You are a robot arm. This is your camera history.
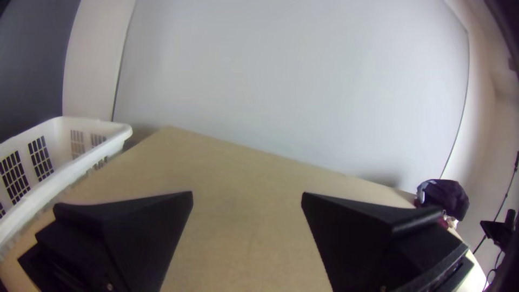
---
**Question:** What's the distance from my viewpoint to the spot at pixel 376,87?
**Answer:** 56.2 centimetres

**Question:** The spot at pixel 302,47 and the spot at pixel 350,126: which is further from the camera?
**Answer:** the spot at pixel 350,126

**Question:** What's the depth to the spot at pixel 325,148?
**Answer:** 67.3 centimetres

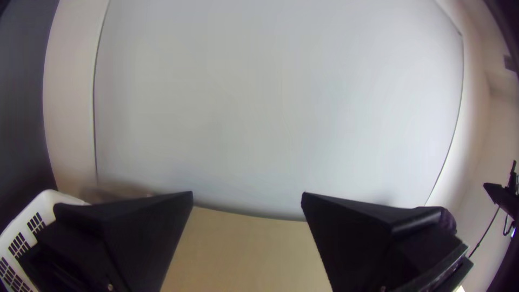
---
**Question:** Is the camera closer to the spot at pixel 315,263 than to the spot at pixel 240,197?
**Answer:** yes

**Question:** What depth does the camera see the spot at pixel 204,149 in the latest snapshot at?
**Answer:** 60.3 centimetres

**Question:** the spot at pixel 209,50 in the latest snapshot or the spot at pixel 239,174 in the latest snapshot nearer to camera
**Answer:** the spot at pixel 209,50 in the latest snapshot

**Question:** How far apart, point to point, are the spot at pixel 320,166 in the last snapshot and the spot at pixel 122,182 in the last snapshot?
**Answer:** 79.6 centimetres

